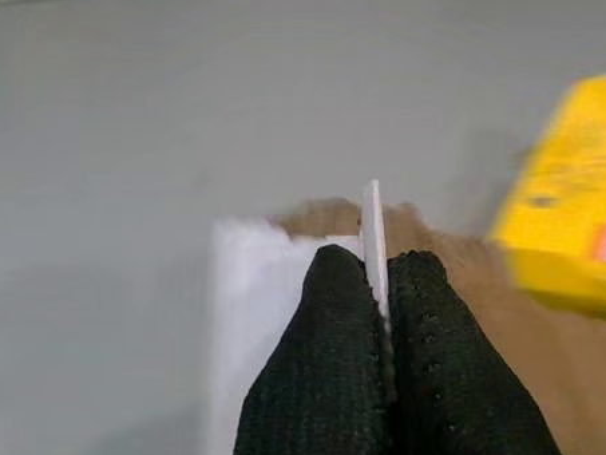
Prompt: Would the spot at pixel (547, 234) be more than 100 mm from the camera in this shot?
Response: yes

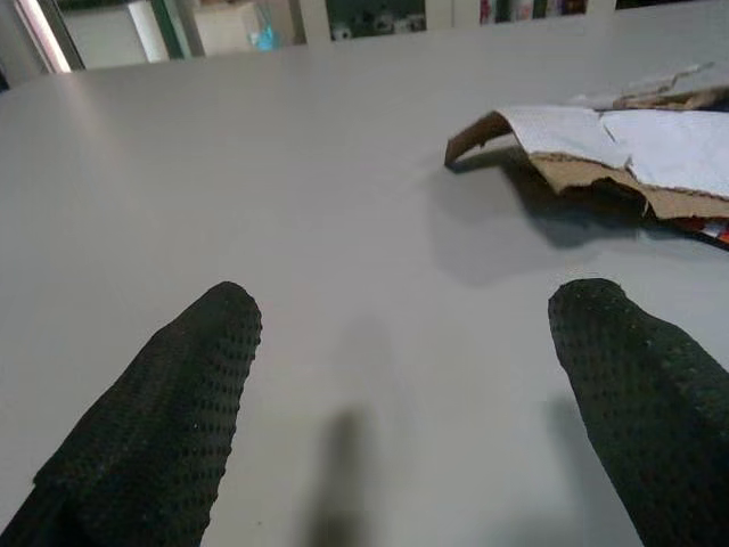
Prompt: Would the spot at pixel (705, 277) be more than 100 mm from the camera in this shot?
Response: yes

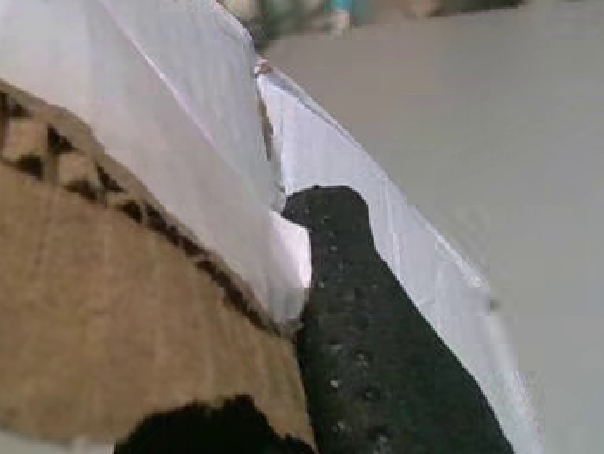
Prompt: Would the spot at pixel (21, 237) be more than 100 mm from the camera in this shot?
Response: no

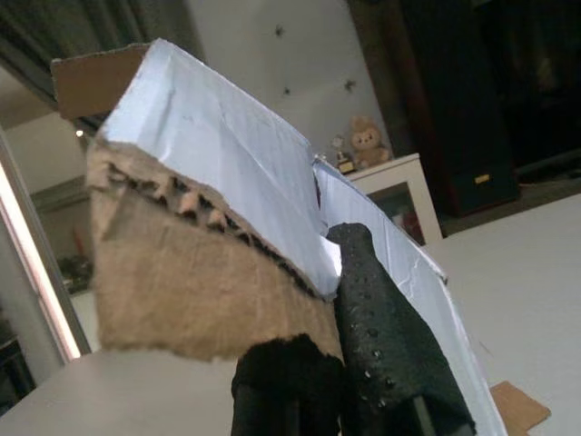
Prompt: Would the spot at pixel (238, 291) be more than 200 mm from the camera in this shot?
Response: no

